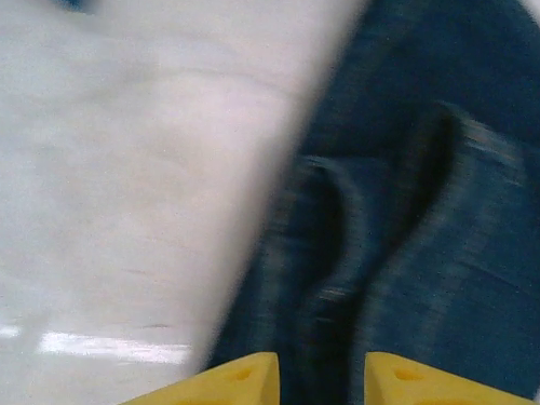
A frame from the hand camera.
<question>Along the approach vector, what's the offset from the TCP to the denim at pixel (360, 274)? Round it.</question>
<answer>10 cm</answer>
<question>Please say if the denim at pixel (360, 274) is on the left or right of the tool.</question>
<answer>Right</answer>
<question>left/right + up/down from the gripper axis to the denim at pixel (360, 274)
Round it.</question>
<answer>Right: 2 cm / down: 4 cm</answer>
